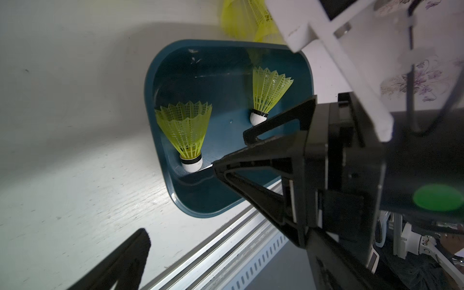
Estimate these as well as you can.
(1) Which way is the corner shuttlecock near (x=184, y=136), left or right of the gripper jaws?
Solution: left
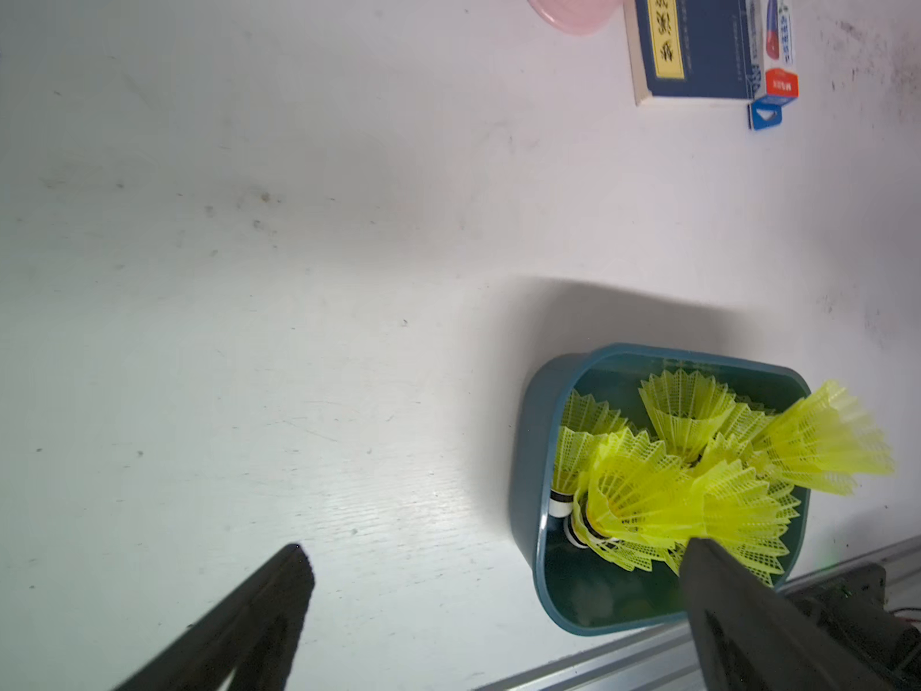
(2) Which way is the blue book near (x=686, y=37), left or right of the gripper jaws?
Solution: right
